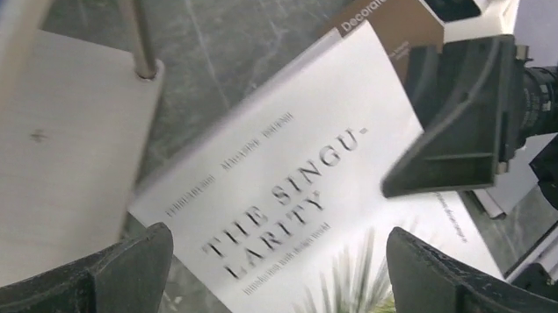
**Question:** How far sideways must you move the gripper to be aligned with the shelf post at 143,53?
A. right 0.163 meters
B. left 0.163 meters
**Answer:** B. left 0.163 meters

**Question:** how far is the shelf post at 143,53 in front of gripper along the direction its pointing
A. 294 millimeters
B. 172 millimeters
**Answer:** A. 294 millimeters

